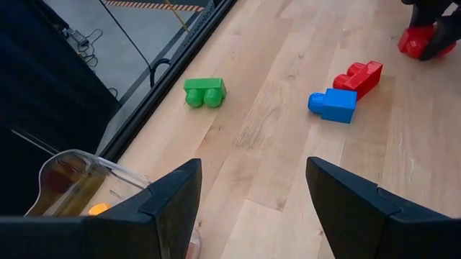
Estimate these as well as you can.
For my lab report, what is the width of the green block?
That'd be about 4 cm.

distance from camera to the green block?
37 cm or so.

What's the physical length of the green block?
Around 6 cm, longest side.

